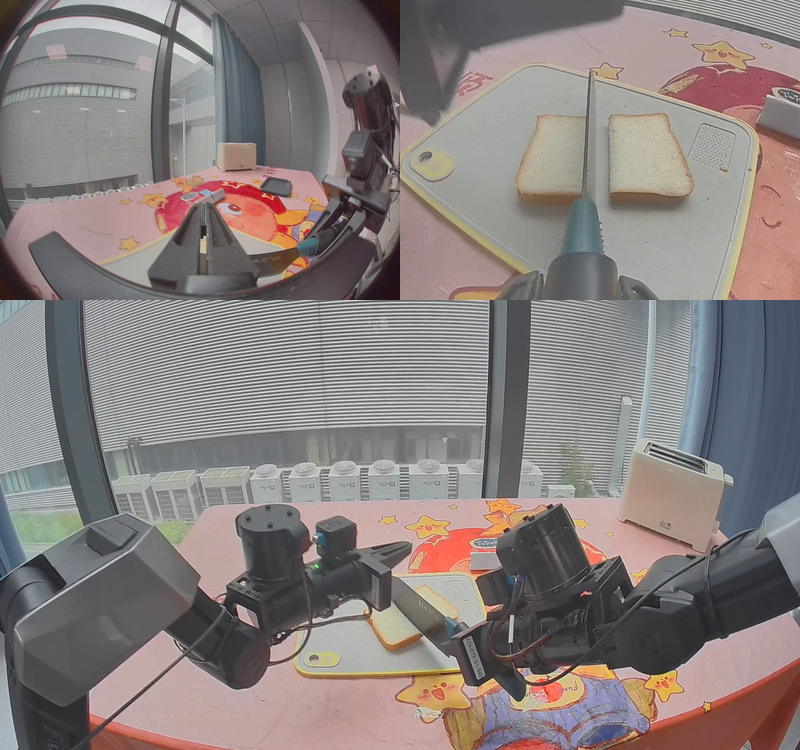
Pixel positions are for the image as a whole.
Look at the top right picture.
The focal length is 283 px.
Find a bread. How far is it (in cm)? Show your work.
Location: (647, 154)
Edge pixels: (609, 158), (685, 157)
Apparent size = sqrt((685 - 609)**2 + (158 - 157)**2) = 76 px
True size ~ 5.5 cm
Distance from the camera = focal length * true size / apparent size = 283 * 5.5 / 76 = 20.5 cm
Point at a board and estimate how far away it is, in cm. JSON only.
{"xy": [680, 249], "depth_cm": 15.6}
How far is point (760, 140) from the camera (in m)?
0.225
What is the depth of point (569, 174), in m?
0.189
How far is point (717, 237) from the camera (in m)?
0.159
